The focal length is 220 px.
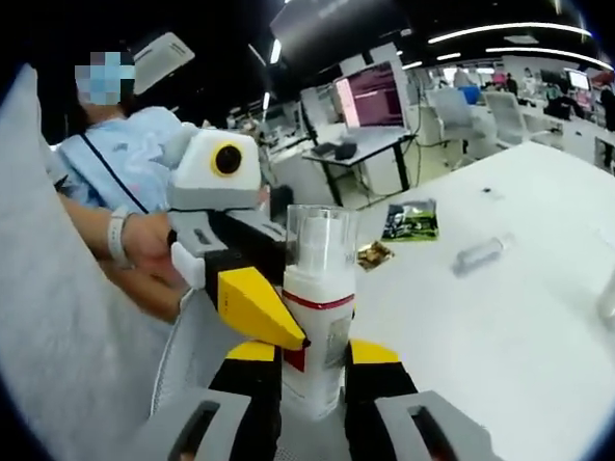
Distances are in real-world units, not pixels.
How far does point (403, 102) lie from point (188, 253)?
0.655m

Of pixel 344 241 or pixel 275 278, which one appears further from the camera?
pixel 275 278

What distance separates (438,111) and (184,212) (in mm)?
2825

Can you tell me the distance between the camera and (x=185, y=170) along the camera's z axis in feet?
0.447

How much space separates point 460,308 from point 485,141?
245.9cm

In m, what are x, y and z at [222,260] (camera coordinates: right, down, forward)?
(-0.043, 0.015, 0.106)

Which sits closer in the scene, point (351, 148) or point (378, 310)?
point (378, 310)

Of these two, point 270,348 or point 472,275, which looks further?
point 472,275

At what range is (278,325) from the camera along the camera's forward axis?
8.3cm

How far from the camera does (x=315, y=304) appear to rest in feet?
0.276

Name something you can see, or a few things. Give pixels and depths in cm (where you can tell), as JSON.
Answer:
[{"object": "table", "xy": [506, 333]}, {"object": "packet", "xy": [410, 220], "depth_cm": 42.7}]

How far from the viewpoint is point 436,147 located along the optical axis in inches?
114.12

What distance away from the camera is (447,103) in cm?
190.2

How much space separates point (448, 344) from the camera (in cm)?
19.6

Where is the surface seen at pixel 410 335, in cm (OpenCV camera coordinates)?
(12.9, 13.1, 23.0)

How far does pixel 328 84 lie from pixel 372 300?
5326 mm

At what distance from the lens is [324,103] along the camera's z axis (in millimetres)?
4318

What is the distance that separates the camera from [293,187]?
6.122ft
